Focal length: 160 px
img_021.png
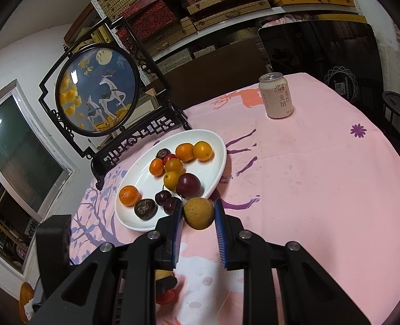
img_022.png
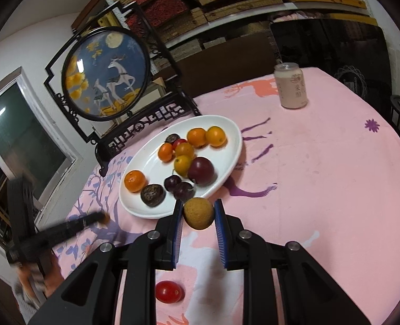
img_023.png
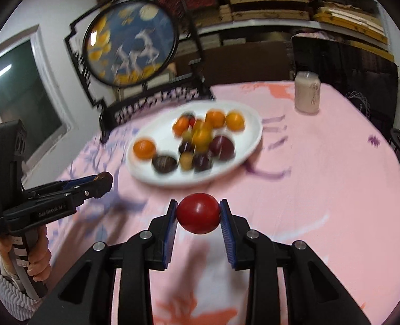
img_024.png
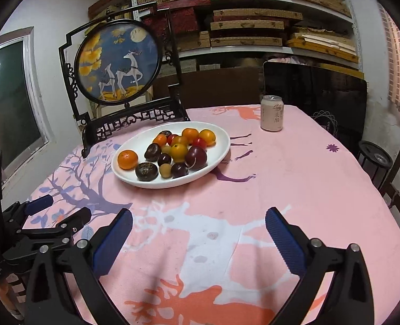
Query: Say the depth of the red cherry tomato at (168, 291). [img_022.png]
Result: Approximately 5.1 in
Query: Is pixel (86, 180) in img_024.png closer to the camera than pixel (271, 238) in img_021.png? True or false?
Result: False
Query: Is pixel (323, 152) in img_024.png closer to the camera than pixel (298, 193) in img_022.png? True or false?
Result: False
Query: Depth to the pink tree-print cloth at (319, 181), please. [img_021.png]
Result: Approximately 6.7 in
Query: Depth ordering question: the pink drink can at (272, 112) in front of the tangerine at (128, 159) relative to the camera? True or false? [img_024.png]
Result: False
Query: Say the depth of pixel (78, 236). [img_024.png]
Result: Approximately 7.4 in
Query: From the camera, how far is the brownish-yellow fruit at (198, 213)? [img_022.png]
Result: Approximately 4.3 in
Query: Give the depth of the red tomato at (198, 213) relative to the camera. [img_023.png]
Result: Approximately 4.0 in
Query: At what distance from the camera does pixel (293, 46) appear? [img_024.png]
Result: Approximately 30.9 in
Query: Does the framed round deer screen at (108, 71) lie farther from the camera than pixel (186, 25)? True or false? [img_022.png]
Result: False
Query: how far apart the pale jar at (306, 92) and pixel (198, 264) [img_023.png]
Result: Approximately 14.5 in
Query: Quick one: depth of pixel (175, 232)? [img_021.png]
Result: Approximately 3.2 in
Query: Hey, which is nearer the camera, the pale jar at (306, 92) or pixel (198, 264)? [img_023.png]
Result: Pixel (198, 264)
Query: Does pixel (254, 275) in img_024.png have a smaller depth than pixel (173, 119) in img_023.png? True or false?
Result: True
